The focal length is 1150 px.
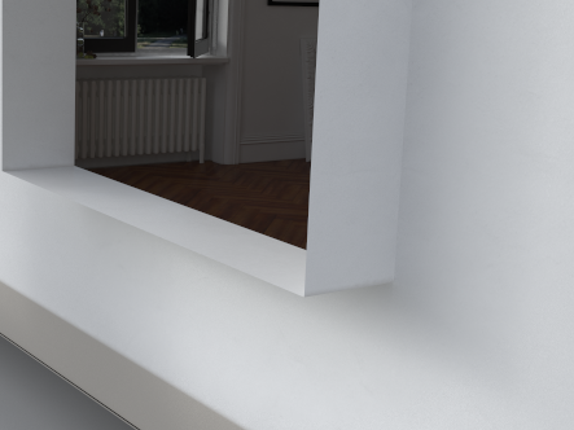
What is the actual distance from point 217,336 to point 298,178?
554 cm

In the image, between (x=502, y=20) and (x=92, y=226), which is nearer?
(x=502, y=20)

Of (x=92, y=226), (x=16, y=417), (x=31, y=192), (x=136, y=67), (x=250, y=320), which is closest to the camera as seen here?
(x=250, y=320)

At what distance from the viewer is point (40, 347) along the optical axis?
4862mm

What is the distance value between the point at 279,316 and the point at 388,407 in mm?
513

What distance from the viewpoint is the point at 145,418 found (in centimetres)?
418

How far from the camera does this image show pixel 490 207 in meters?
2.73

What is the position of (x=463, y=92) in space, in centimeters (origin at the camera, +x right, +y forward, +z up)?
(42, 276, 30)

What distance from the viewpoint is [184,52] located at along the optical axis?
9.55 metres

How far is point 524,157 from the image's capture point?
2.63 metres

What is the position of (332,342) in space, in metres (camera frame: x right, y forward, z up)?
(0.13, 3.26, -0.36)

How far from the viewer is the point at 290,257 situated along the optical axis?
127 inches

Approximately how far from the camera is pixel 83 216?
175 inches

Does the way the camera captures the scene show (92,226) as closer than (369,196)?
No

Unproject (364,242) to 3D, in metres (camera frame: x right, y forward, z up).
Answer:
(0.20, 2.94, -0.07)

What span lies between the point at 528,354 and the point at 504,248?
0.25m

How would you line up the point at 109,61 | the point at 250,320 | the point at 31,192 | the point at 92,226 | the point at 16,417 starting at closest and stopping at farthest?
the point at 250,320 < the point at 92,226 < the point at 31,192 < the point at 16,417 < the point at 109,61

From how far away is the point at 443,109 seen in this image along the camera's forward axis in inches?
111

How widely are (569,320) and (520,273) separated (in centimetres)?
17

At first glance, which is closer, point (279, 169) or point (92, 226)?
point (92, 226)

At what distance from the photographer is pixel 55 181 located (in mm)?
4130

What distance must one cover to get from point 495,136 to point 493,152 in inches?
1.5

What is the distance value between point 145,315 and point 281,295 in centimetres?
84
